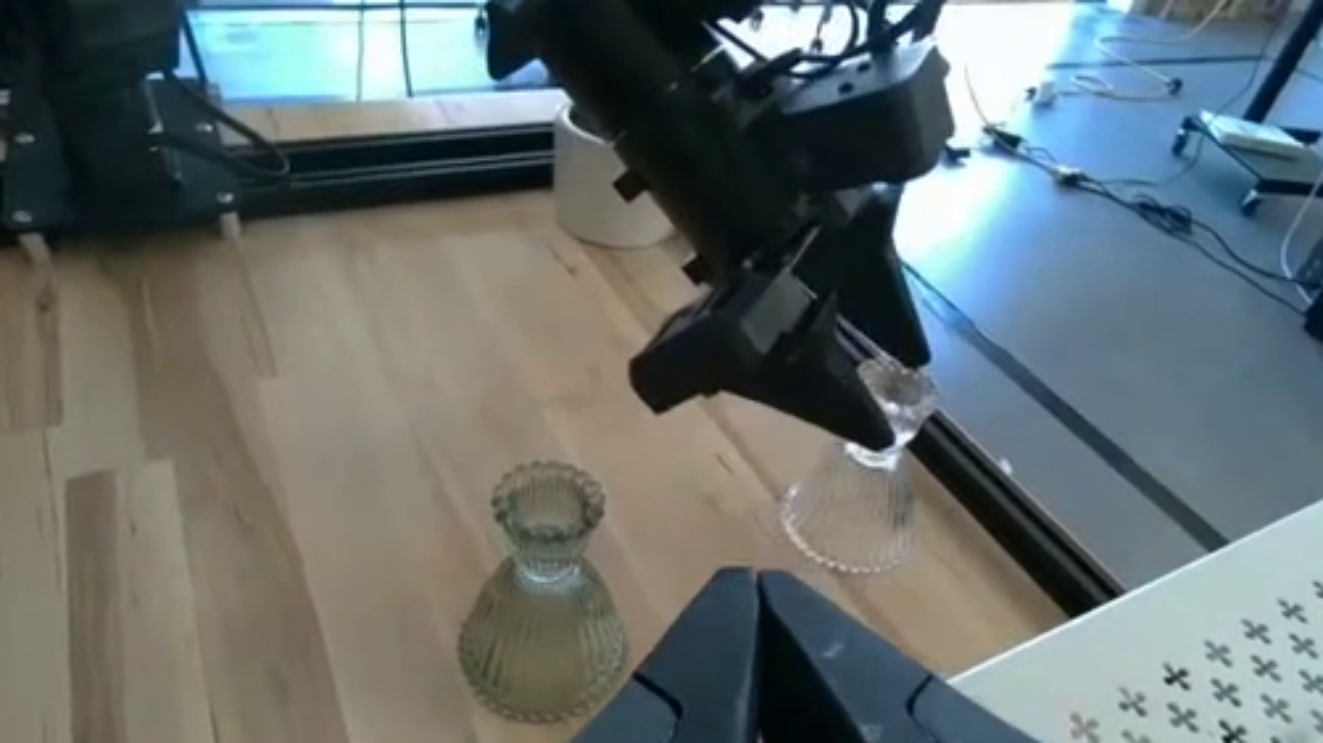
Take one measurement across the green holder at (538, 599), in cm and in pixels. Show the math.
True size ≈ 5.1 cm
Edge pixels: (478, 594), (610, 594)
Size in pixels = 610 − 478 = 132 px
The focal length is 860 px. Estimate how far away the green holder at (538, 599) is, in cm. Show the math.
Distance = focal length × true size / size in pixels = 860 × 5.1 / 132 = 33.2 cm
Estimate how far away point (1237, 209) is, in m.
3.037
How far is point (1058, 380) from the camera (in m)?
2.112
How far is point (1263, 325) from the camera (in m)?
2.471
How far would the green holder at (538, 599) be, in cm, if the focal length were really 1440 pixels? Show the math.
Distance = focal length × true size / size in pixels = 1440 × 5.1 / 132 = 55.6 cm
